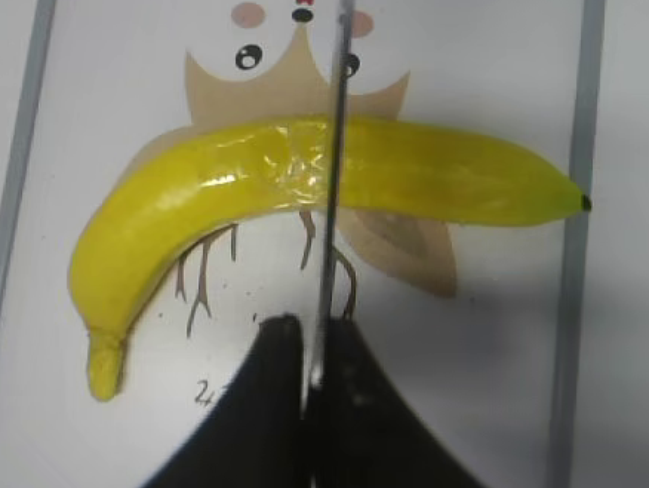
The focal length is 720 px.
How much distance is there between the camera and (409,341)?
0.266 meters

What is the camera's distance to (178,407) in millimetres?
272

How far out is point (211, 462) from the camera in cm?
7.9

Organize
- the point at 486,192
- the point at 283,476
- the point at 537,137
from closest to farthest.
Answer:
the point at 283,476 → the point at 486,192 → the point at 537,137

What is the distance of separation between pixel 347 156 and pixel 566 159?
82 millimetres

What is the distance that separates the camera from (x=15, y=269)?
0.277 m

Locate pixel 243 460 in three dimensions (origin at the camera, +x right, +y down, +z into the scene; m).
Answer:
(-0.009, 0.023, 0.080)

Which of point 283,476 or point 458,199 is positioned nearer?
point 283,476

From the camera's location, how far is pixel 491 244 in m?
0.263

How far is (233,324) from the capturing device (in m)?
0.270

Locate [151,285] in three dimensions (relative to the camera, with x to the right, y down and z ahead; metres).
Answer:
(-0.060, 0.014, 0.252)

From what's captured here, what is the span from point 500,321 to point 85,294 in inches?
5.68

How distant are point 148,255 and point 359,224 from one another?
0.249ft

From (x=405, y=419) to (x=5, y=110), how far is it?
0.793 feet

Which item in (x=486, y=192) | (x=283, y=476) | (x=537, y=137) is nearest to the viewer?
(x=283, y=476)

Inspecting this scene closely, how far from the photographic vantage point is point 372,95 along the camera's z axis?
26.5 cm

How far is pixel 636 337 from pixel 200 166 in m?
0.163

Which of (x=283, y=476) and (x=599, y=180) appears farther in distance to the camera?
(x=599, y=180)

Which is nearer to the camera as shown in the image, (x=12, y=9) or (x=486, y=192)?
(x=486, y=192)

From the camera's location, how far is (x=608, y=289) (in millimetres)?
266

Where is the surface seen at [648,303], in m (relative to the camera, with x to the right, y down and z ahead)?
(0.113, 0.020, 0.265)

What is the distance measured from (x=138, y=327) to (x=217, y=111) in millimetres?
86

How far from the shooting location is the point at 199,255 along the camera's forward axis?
270 mm
